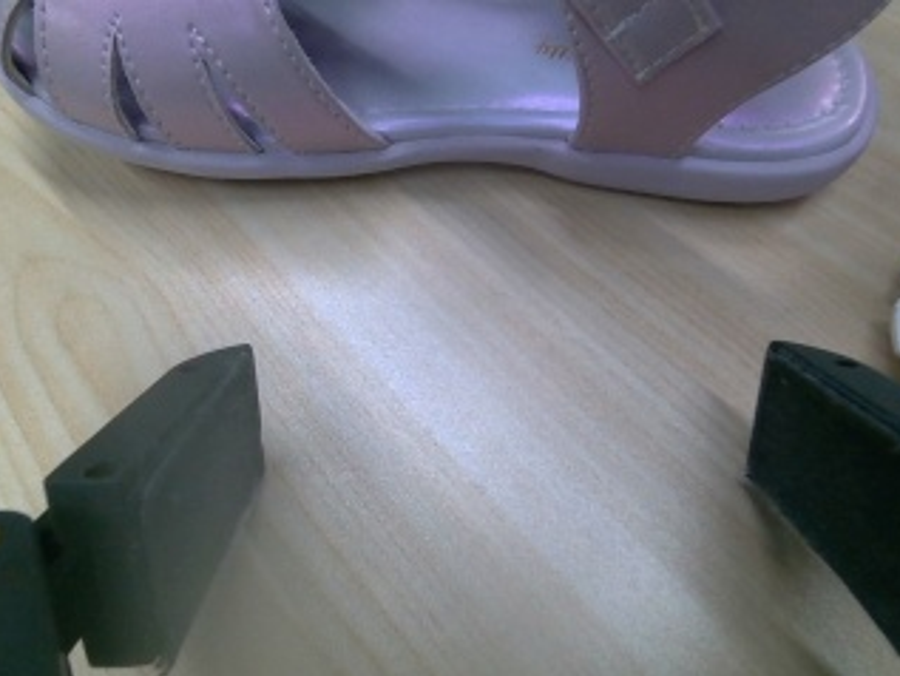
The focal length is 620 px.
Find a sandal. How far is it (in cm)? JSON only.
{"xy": [674, 97], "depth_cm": 10.3}
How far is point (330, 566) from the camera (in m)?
0.094
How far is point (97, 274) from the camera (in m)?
0.121
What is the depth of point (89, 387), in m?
0.109
